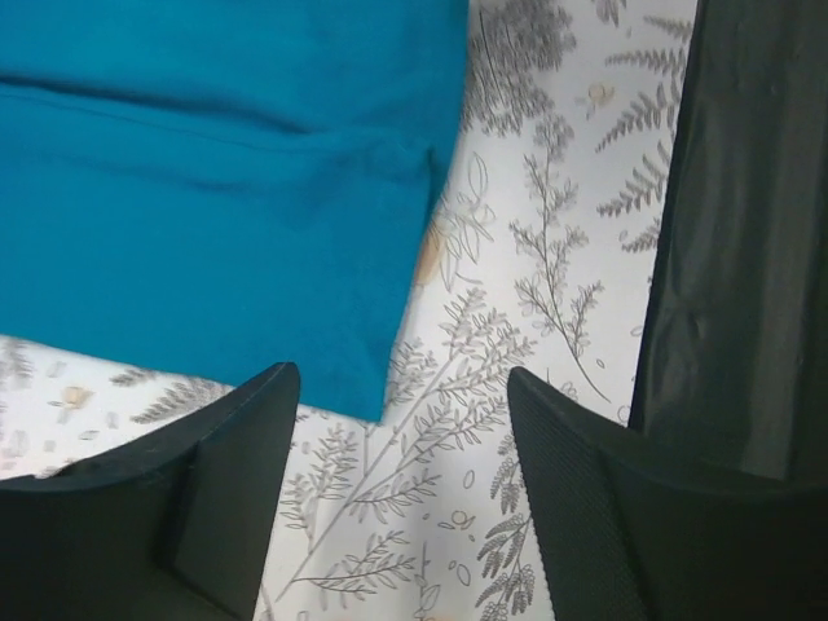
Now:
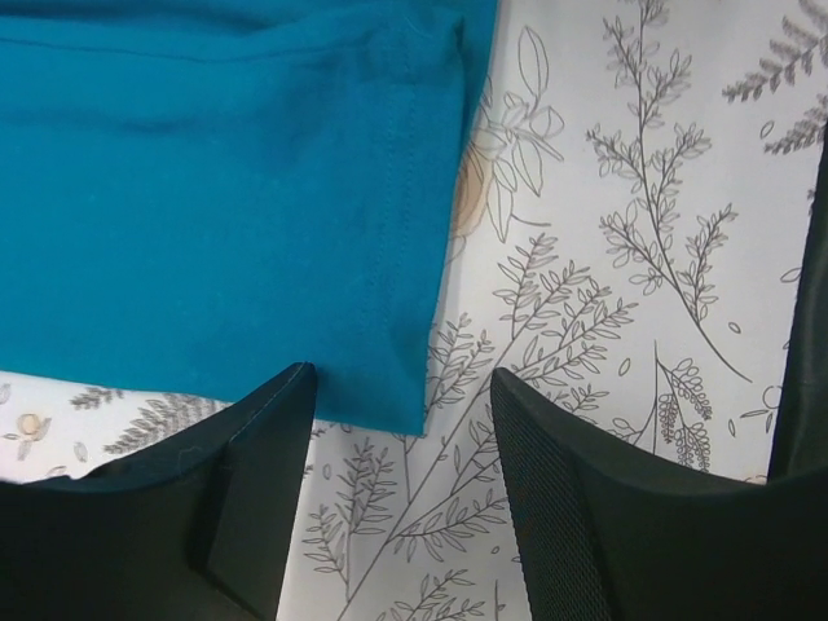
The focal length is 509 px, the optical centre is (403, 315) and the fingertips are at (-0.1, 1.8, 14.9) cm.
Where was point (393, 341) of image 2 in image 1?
[365, 353]
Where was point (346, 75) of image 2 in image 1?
[353, 170]
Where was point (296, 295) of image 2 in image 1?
[300, 313]
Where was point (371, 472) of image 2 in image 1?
[339, 450]
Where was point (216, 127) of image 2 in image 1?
[260, 192]
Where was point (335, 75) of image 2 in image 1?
[347, 169]
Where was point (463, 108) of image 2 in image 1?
[428, 200]
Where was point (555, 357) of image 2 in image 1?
[479, 374]
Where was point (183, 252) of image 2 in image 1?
[220, 276]
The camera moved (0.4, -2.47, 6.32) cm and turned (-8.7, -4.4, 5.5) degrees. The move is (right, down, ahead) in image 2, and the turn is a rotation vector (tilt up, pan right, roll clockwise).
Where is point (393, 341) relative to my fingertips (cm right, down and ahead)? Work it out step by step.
Match in image 1: (365, 353)
Lens distortion: small
With the camera's turn undone = (365, 353) rotated by (8.7, 4.4, -5.5) degrees = (404, 277)
Shift in y = 277 - 341 = -64 px
Pixels from centre = 277 - 315 = -38 px
Depth = (focal length · move down - pixels from centre · move ahead) / shift = (509 · (-2.47) - (-38) · 6.32) / (-64) = (-1257.23 - (-240.16)) / (-64) = -1017.07 / (-64) = 15.9 cm
Right of the camera = (x - centre x) · depth / focal length = (393 - 403) · 15.9 / 509 = -0.3 cm
Down from the camera = (y - centre y) · depth / focal length = (341 - 315) · 15.9 / 509 = 0.8 cm
Offset = (right, down, depth) - fingertips = (-0.3, 0.8, 15.9) - (-0.1, 1.8, 14.9) = (-0.2, -1.0, 1.0) cm
Would the fingertips close on that exact spot? maybe
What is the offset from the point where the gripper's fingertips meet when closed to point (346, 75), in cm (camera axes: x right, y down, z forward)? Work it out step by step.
Match in image 1: (353, 170)
Lens distortion: small
With the camera's turn undone = (353, 170) rotated by (8.7, 4.4, -5.5) degrees = (372, 87)
Shift in x = 372 - 346 = 26 px
Pixels from centre = 372 - 403 = -31 px
Depth = (focal length · move right - pixels from centre · move ahead) / shift = (509 · 0.4 - (-31) · 6.32) / 26 = (203.6 - (-195.92)) / 26 = 399.52 / 26 = 15.4 cm
Right of the camera = (x - centre x) · depth / focal length = (346 - 403) · 15.4 / 509 = -1.7 cm
Down from the camera = (y - centre y) · depth / focal length = (75 - 315) · 15.4 / 509 = -7.3 cm
Offset = (right, down, depth) - fingertips = (-1.7, -7.3, 15.4) - (-0.1, 1.8, 14.9) = (-1.6, -9.1, 0.5) cm
Would the fingertips close on that exact spot? no
